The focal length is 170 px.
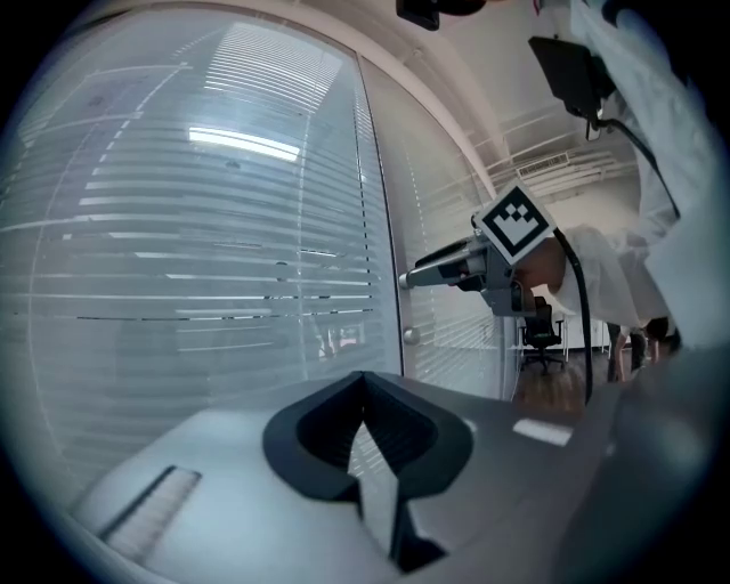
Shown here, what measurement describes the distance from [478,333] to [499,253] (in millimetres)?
491

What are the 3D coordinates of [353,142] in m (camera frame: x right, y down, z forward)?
(-0.017, -0.288, 0.269)

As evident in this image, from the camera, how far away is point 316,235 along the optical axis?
0.206m

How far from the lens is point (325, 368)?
189 mm

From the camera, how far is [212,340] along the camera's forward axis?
4.93 inches

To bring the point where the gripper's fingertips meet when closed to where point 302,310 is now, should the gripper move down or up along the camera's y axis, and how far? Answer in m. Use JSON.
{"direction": "up", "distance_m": 0.032}

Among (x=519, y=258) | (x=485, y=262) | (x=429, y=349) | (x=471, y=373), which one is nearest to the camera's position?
(x=519, y=258)

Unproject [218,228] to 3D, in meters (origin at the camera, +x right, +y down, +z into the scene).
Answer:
(-0.144, -0.063, 0.138)

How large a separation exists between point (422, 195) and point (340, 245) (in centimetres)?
31.2

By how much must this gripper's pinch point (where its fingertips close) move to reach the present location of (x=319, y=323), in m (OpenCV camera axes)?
(-0.056, -0.016, 0.084)

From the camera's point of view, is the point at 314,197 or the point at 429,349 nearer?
the point at 314,197

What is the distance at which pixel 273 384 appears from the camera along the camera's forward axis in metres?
0.154

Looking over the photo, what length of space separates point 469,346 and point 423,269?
37.6 cm

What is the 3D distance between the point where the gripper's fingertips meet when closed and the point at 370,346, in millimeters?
124

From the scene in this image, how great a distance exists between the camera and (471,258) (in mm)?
186

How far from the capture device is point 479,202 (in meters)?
0.881

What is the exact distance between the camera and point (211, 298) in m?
0.130

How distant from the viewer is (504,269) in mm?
157

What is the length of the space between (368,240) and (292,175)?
0.467 ft

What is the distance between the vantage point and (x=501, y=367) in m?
0.758

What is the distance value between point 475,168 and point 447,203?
1237mm

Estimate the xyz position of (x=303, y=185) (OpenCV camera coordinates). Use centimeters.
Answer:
(-7.7, -14.1, 20.2)

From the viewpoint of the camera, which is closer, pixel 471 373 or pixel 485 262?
pixel 485 262

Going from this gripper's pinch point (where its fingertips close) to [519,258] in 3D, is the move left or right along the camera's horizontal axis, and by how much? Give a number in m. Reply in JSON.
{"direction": "right", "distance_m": 0.147}

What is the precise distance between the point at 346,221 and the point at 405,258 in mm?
130

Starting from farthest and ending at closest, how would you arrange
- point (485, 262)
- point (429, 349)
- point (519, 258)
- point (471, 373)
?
point (471, 373) > point (429, 349) > point (485, 262) > point (519, 258)

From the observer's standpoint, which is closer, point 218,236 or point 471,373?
point 218,236
